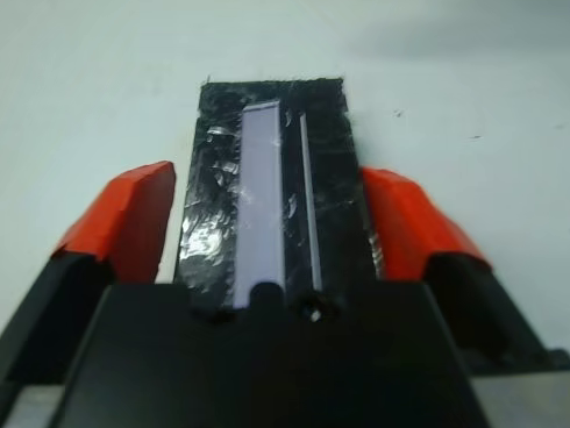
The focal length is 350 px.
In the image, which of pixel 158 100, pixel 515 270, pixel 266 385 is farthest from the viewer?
pixel 158 100

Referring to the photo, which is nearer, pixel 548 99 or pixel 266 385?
pixel 266 385

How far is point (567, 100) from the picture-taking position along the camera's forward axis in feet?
0.485

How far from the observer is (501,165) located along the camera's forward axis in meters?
0.130

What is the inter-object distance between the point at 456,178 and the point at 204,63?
0.119m

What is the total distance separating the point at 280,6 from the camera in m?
0.186

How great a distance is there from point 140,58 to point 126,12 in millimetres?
44

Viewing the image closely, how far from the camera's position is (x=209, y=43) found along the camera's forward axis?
6.61 inches

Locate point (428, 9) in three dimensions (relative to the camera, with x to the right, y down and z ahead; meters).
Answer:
(0.075, -0.106, 0.183)

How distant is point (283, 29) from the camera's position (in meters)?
0.174

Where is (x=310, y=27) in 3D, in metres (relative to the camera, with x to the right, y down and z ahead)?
(0.013, -0.094, 0.175)

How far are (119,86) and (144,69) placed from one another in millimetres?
15

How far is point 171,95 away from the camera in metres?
0.148

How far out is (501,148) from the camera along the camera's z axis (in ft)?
0.439

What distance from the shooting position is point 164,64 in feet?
0.524

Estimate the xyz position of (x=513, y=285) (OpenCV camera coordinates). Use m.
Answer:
(0.067, 0.021, 0.106)

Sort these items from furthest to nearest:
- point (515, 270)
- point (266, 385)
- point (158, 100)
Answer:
1. point (158, 100)
2. point (515, 270)
3. point (266, 385)

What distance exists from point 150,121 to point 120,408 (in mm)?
121

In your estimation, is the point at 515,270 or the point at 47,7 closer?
the point at 515,270

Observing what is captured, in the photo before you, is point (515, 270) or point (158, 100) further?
point (158, 100)

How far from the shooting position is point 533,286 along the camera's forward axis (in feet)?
0.347

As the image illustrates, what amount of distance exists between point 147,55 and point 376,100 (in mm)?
109
